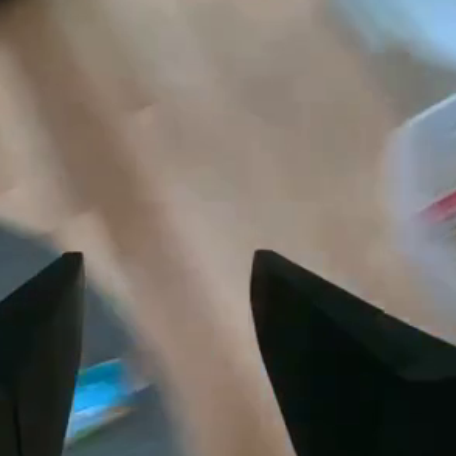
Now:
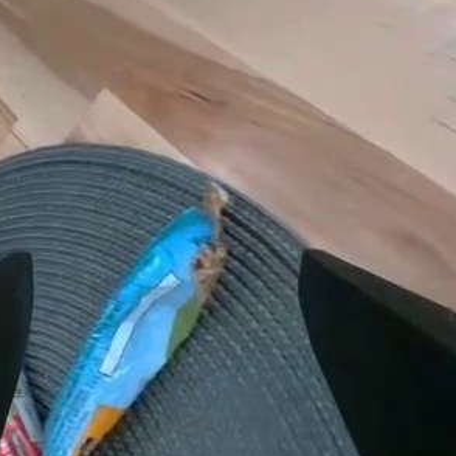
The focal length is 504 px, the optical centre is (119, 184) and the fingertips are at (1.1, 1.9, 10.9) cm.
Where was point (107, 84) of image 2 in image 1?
[93, 210]
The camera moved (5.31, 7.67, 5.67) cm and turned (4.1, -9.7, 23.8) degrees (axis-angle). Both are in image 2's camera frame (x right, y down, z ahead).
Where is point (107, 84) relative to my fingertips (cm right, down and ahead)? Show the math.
Match in image 1: (93, 210)
Lens distortion: small
Without the rotation = (93, 210) rotated by (-4.1, 9.7, -23.8) degrees = (197, 236)
Parallax in y = 236 − 84 = 152 px
Pixels from centre = 236 − 184 = 52 px
Depth = (focal length × move down − pixels from centre × move ahead) / parallax = (504 × 7.67 − 52 × 5.67) / 152 = (3865.68 − 294.84) / 152 = 3570.84 / 152 = 23.5 cm
Right of the camera = (x − centre x) × depth / focal length = (107 − 119) × 23.5 / 504 = -0.6 cm
Down from the camera = (y − centre y) × depth / focal length = (84 − 184) × 23.5 / 504 = -4.7 cm
Offset = (right, down, depth) − fingertips = (-0.6, -4.7, 23.5) − (1.1, 1.9, 10.9) = (-1.7, -6.6, 12.6) cm
Between the fingers? no
